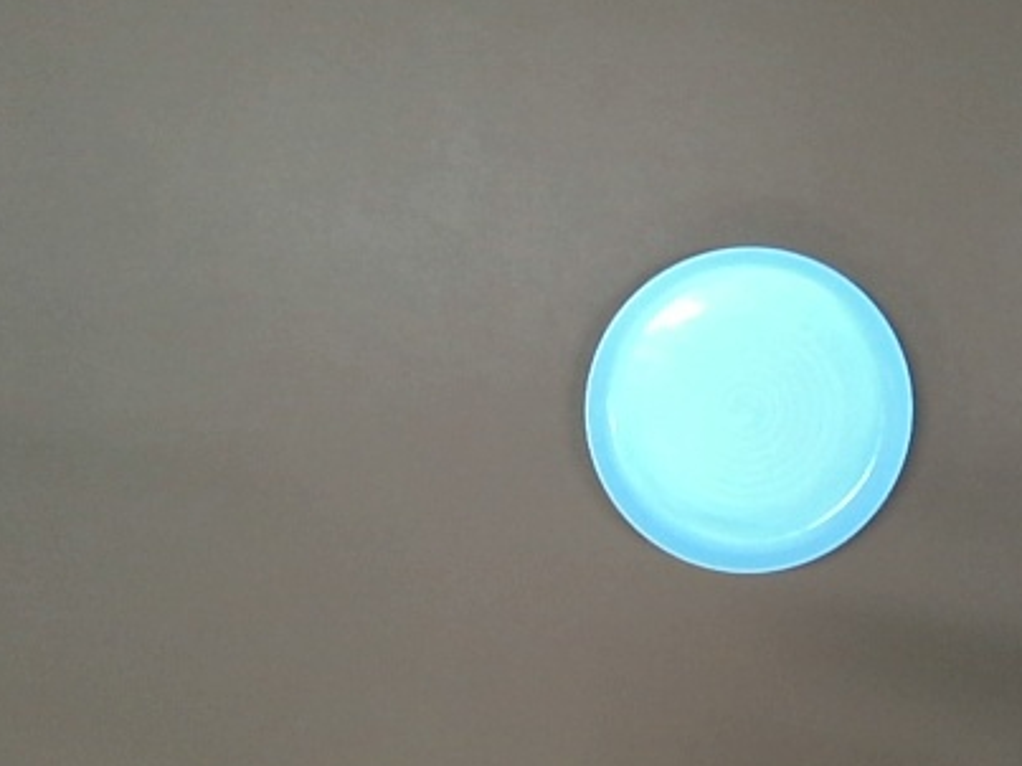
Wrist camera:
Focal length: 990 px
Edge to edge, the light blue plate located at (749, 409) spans 7.3in.
